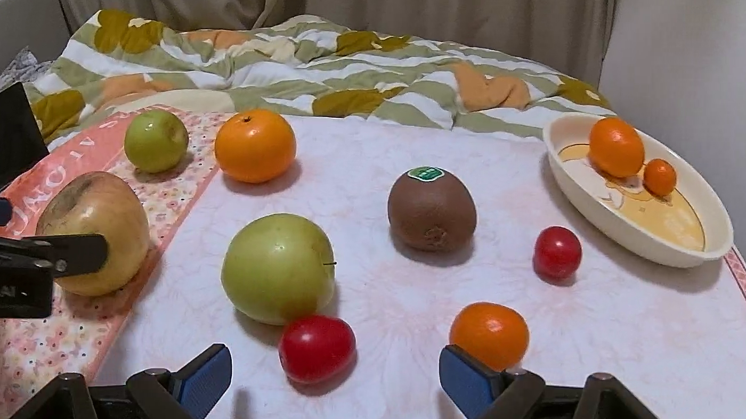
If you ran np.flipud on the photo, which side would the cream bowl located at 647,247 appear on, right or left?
Right.
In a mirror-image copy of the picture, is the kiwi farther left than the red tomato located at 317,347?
Yes.
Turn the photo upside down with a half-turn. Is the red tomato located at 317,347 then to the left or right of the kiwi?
Right.
